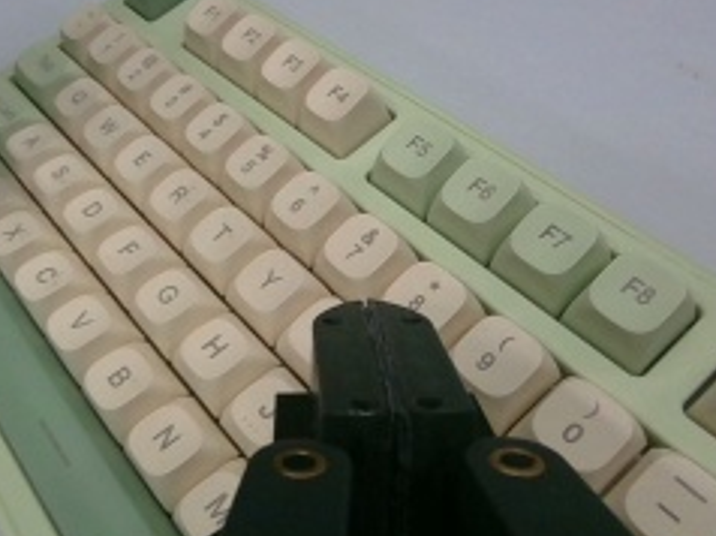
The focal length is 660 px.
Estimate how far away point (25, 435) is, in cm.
13.8
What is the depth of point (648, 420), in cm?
11.8
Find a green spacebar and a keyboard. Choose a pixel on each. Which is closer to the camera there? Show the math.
Green spacebar: pixel (103, 510), depth ~ 12.5 cm
Keyboard: pixel (200, 185), depth ~ 16.4 cm
Comparison: 12.5 < 16.4
Closer to the camera: green spacebar
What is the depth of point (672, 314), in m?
0.118
